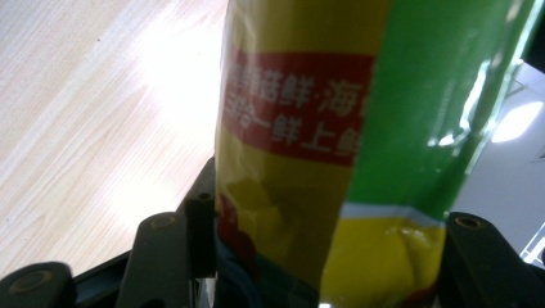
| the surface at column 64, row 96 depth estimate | 8 inches |
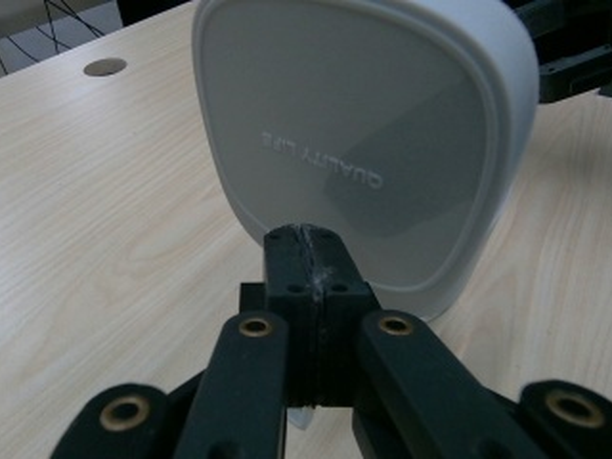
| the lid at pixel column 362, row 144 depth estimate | 5 inches |
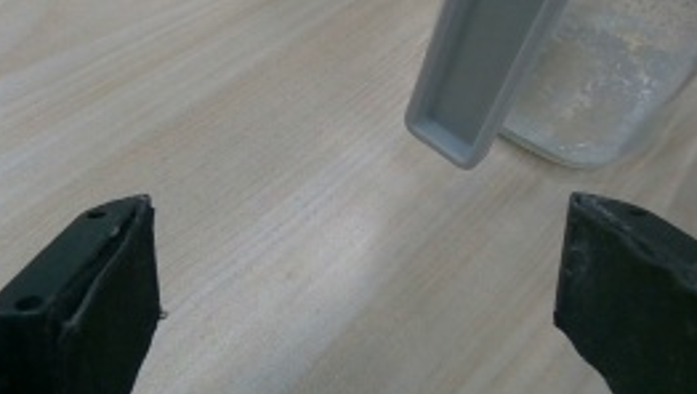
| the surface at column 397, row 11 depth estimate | 8 inches |
